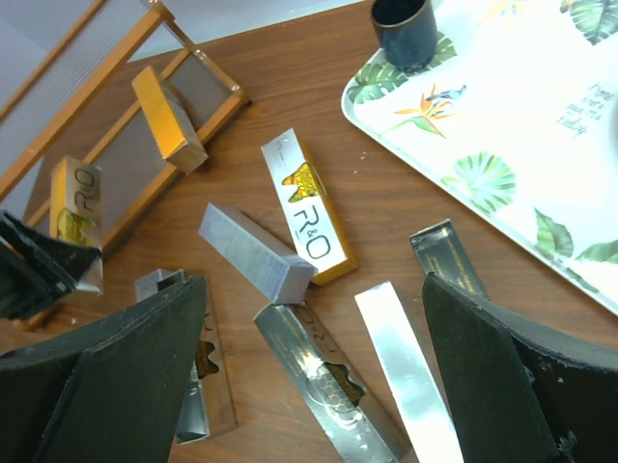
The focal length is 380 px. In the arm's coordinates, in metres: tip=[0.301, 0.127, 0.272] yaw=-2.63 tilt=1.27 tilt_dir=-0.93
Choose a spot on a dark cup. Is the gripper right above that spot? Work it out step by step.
Dark cup: pixel (404, 23)
Spot straight below the gripper: (409, 339)
Offset right in the picture ~ 0.030 m
Offset up in the picture ~ 0.311 m
Picture right, in the arm's axes = (cos(yaw), sin(yaw)) = (cos(-2.63), sin(-2.63)) = (-0.872, -0.490)
Picture up, in the arm's axes = (-sin(yaw), cos(yaw)) = (0.490, -0.872)
Move = offset right * picture right + offset up * picture up = 0.030 * (-0.872, -0.490) + 0.311 * (0.490, -0.872) = (0.126, -0.286) m
New position = tip + move = (0.301, 0.127) + (0.126, -0.286) = (0.427, -0.159) m
Distance to move = sqrt(0.126**2 + (-0.286)**2) = 0.313 m
Lined up (within 0.02 m)? 0.313 >= 0.02, so no
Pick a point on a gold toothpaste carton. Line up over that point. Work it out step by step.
Gold toothpaste carton: pixel (321, 243)
Spot straight below the gripper: (409, 339)
Offset right in the picture ~ -0.085 m
Offset up in the picture ~ 0.102 m
Picture right, in the arm's axes = (cos(yaw), sin(yaw)) = (cos(-2.63), sin(-2.63)) = (-0.872, -0.490)
Picture up, in the arm's axes = (-sin(yaw), cos(yaw)) = (0.490, -0.872)
Move = offset right * picture right + offset up * picture up = -0.085 * (-0.872, -0.490) + 0.102 * (0.490, -0.872) = (0.124, -0.047) m
New position = tip + move = (0.301, 0.127) + (0.124, -0.047) = (0.425, 0.080) m
Distance to move = sqrt(0.124**2 + (-0.047)**2) = 0.133 m
Lined up before moving (within 0.02 m)? 0.133 >= 0.02, so no
